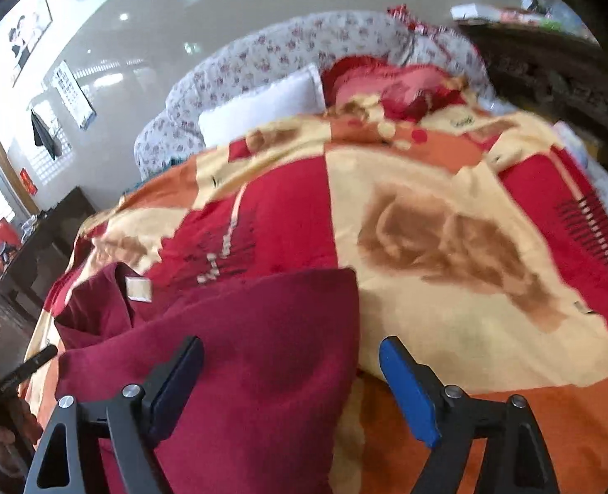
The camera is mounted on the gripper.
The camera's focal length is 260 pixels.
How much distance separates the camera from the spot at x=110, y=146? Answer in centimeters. The depth is 108.8 cm.
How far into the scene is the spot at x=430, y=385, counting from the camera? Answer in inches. The camera is 2.7 in from the spot at x=430, y=385.
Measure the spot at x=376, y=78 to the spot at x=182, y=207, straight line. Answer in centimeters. Estimated: 59.3 cm.
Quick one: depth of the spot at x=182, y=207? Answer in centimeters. Its depth is about 42.6 cm.
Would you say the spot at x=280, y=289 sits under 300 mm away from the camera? yes
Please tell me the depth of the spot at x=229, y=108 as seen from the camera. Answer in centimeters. About 66.1 cm.
